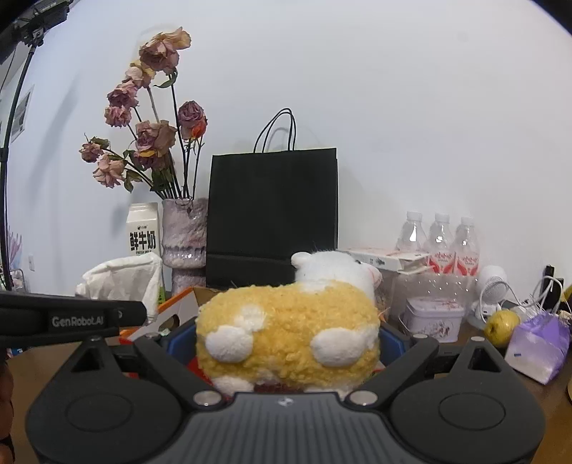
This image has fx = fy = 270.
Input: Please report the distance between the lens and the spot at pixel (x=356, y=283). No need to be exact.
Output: 14 centimetres.
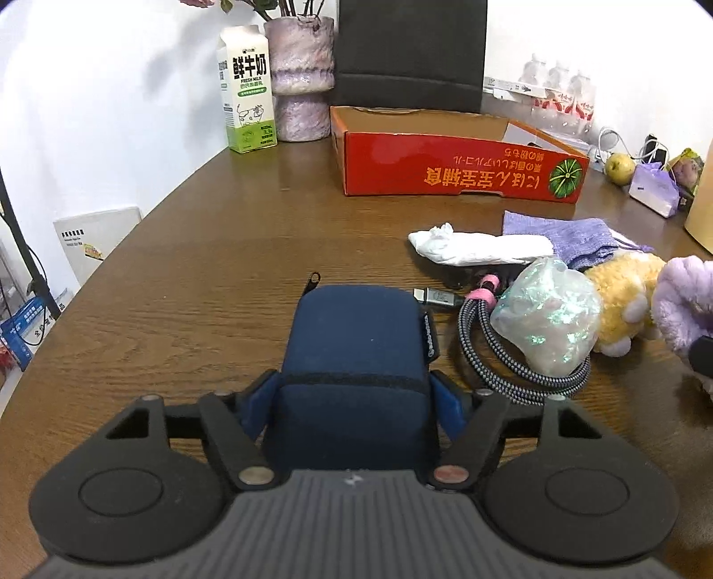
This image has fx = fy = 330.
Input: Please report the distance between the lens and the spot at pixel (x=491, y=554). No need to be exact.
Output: 4 centimetres.
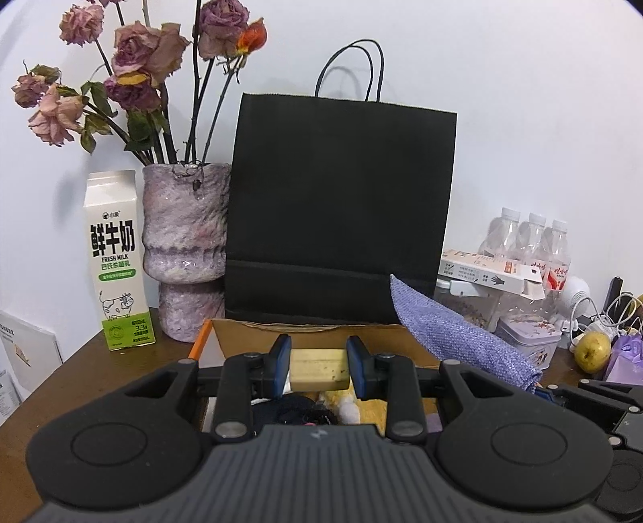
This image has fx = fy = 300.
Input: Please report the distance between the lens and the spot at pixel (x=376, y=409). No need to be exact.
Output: 23 centimetres.
